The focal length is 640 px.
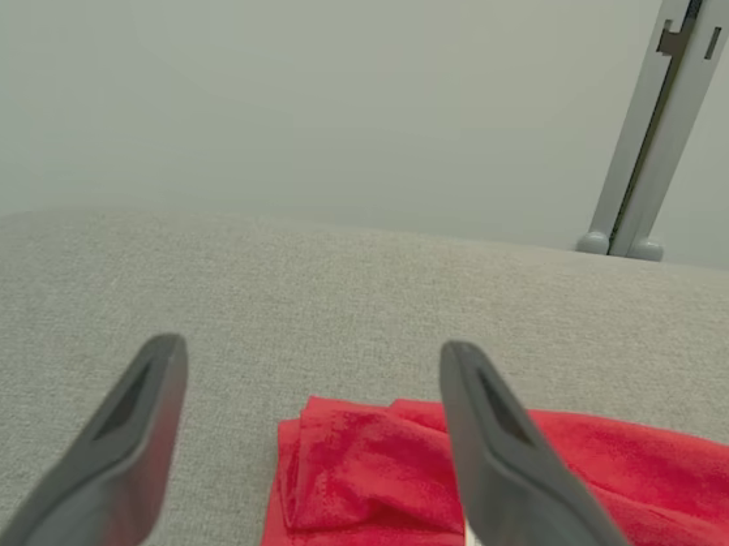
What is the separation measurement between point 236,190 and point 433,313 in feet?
1.84

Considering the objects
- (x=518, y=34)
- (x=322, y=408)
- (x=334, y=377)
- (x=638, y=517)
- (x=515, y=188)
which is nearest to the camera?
(x=638, y=517)

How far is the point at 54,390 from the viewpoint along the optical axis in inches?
11.36

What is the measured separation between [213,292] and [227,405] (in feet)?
0.35

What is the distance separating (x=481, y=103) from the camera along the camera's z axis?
2.714ft

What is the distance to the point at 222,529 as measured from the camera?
9.14 inches

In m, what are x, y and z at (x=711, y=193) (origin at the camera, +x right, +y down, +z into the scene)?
(0.442, -0.099, 0.869)

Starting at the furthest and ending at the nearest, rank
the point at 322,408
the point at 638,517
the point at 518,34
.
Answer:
1. the point at 518,34
2. the point at 322,408
3. the point at 638,517

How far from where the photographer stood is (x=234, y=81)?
0.82m

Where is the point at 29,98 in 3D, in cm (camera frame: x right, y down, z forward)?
(-44.6, -23.5, 82.4)

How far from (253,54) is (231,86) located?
0.05 meters

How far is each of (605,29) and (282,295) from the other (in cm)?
59.4

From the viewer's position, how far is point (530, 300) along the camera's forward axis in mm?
414

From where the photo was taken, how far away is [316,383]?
0.31 meters

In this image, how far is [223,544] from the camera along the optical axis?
227 millimetres

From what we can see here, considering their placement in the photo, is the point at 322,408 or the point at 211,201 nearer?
the point at 322,408

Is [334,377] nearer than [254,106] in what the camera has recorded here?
Yes

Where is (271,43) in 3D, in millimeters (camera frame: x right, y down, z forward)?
(-114, -280, 796)

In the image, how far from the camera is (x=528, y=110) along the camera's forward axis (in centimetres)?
83.0

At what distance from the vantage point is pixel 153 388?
8.9 cm

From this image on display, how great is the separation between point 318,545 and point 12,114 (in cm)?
82.5

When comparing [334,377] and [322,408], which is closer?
[322,408]

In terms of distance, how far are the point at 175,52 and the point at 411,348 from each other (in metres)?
0.61
